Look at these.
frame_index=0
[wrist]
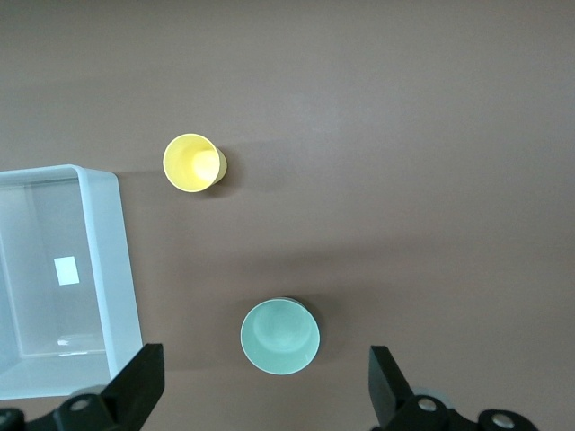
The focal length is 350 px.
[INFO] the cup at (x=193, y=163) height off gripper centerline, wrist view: up by 0.11 m
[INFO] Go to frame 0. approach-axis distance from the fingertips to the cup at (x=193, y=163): 0.38 m
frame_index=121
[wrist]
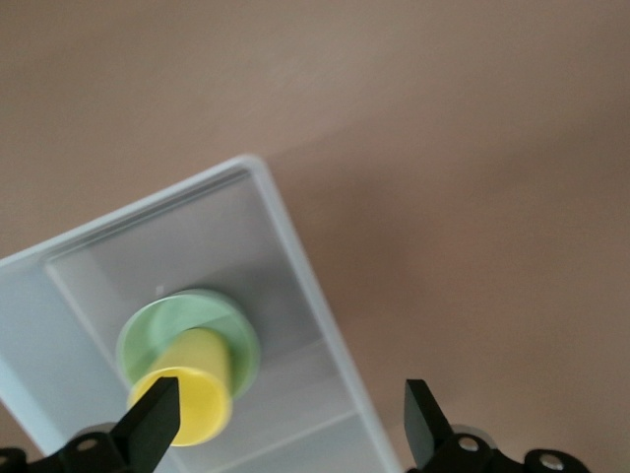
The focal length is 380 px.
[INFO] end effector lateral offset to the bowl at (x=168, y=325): left by 0.13 m
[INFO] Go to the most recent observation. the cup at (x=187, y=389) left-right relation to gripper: left
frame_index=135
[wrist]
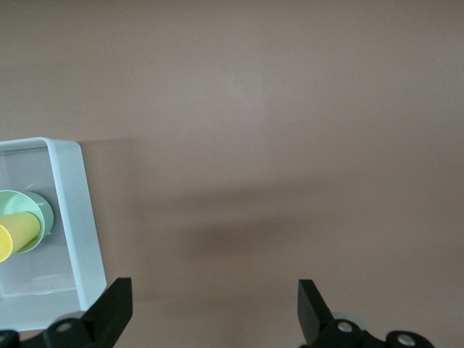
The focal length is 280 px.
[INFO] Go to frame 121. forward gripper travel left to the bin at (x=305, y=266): 0.22 m
